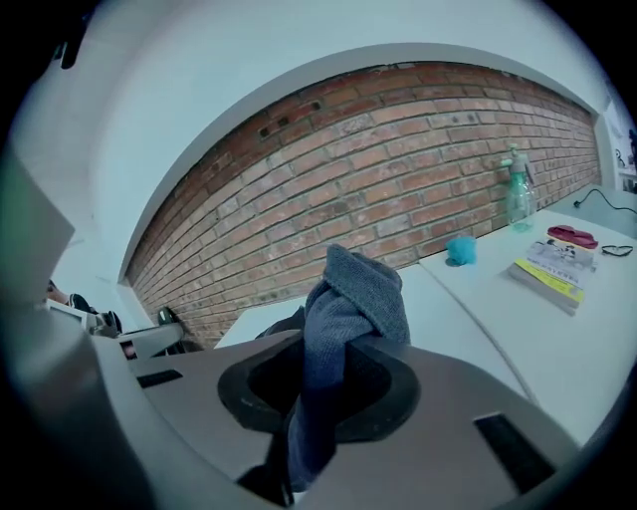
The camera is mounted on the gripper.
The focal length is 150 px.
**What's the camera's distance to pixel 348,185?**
44.7 cm

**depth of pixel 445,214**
42.1 cm

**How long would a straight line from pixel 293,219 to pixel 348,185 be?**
22.0 cm

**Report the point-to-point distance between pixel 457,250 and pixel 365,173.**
37.0 cm

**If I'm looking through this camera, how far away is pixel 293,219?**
51.2 cm

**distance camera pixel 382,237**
48.5 cm

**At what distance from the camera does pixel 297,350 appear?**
8.3 cm

